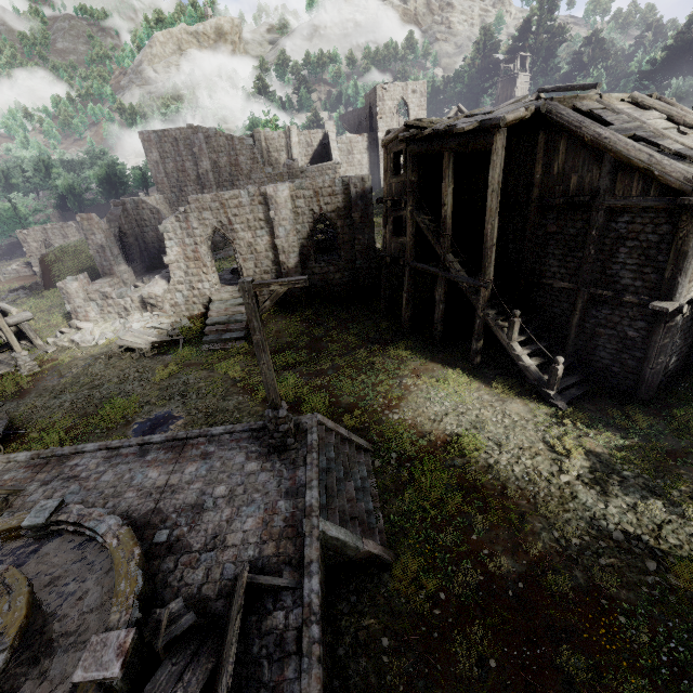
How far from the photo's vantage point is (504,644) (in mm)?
6613

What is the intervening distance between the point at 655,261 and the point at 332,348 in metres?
13.4

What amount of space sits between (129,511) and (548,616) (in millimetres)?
9499

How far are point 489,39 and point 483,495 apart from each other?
75184mm

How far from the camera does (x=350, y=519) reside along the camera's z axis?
858 centimetres

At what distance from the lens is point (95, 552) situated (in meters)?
6.91

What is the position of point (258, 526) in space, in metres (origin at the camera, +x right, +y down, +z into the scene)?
(-1.95, 3.98, 7.66)

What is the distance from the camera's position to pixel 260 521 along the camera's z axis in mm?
7770

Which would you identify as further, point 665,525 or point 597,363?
point 597,363

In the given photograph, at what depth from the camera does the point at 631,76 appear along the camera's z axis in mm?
61562

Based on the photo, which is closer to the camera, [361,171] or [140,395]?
[140,395]

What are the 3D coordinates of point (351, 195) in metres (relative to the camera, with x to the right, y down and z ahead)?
(0.30, -9.17, 21.03)

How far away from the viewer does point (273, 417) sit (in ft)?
30.3

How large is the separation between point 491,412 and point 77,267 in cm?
3564

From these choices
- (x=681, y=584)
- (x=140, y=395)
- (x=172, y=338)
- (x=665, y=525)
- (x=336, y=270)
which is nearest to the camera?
(x=681, y=584)

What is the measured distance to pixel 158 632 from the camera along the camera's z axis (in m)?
5.42

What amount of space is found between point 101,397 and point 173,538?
11.5 meters

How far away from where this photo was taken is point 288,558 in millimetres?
6961

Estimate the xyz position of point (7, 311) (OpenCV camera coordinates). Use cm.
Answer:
(-1985, -206, 2027)

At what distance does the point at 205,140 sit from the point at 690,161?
3954 cm

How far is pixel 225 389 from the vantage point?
1572cm

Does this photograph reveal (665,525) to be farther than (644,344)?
No

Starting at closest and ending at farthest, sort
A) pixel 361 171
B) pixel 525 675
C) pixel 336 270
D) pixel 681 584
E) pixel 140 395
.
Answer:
1. pixel 525 675
2. pixel 681 584
3. pixel 140 395
4. pixel 336 270
5. pixel 361 171
